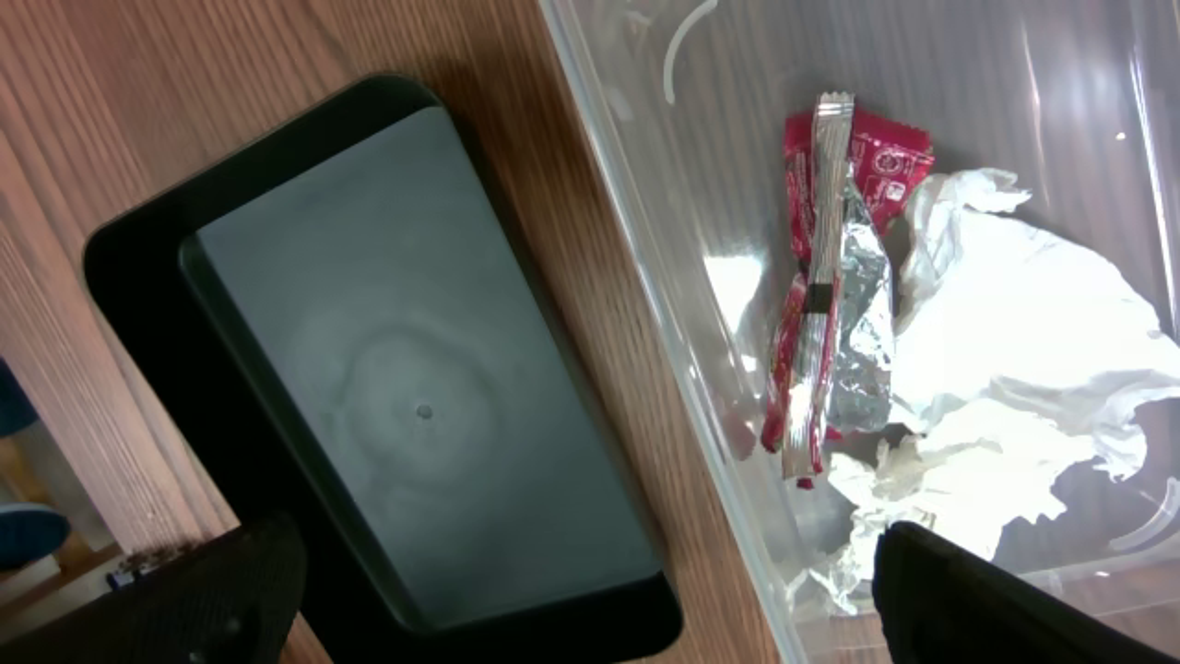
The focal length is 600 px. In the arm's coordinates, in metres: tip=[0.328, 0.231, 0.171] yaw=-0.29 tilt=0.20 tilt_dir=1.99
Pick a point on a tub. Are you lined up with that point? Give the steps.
Tub: at (701, 316)
Where the gripper would land: (641, 289)
Error right in the picture ≈ 0.026 m
Error up in the picture ≈ -0.011 m
Picture right, in the arm's axes = (cos(yaw), sin(yaw)) = (cos(-0.29), sin(-0.29)) = (0.958, -0.286)
Picture up, in the arm's axes = (-sin(yaw), cos(yaw)) = (0.286, 0.958)
Move = error right · picture right + error up · picture up = 0.026 · (0.958, -0.286) + (-0.011) · (0.286, 0.958) = (0.022, -0.018) m
Target = tip + move = (0.328, 0.231) + (0.022, -0.018) = (0.350, 0.213) m
Length of the move = √(0.022² + (-0.018)²) = 0.028 m
Lined up (within 0.02 m)? 0.028 ≥ 0.02, so no
